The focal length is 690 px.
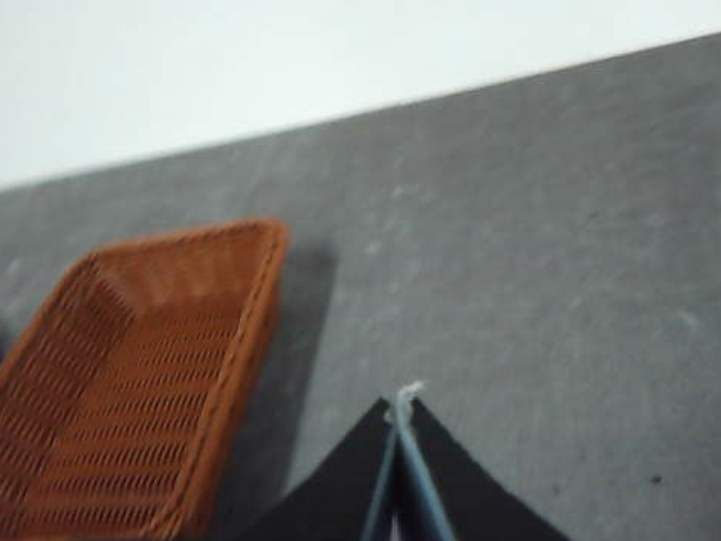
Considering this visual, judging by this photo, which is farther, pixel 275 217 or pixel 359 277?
pixel 275 217

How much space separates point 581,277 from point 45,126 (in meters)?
0.678

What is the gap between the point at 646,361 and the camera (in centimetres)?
41.1

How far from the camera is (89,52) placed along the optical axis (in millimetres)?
791

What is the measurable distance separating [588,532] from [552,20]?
1.756ft

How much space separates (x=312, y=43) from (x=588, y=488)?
559 mm

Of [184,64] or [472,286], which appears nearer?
[472,286]

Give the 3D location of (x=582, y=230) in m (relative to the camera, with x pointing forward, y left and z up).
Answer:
(0.522, -0.171, 0.031)

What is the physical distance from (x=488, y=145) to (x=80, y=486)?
447mm

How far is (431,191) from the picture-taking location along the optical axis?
0.625 metres

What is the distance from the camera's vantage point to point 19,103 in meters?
0.842

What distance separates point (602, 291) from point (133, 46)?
1.908 ft

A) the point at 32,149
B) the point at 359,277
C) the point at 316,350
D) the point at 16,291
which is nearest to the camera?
the point at 316,350

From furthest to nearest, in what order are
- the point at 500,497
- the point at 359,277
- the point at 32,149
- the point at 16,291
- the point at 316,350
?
the point at 32,149, the point at 16,291, the point at 359,277, the point at 316,350, the point at 500,497

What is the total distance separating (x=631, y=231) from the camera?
1.653 ft

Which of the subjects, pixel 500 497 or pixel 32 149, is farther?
pixel 32 149

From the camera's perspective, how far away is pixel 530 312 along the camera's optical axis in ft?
1.544

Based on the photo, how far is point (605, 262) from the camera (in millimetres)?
487

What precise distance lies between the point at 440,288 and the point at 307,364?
11.4 centimetres

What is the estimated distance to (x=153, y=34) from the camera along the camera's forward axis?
2.522ft

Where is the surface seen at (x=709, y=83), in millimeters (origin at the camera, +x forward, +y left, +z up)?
(631, -327, 176)

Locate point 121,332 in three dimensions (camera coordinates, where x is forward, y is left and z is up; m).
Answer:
(0.585, 0.197, -0.051)

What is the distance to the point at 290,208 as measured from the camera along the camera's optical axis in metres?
0.673
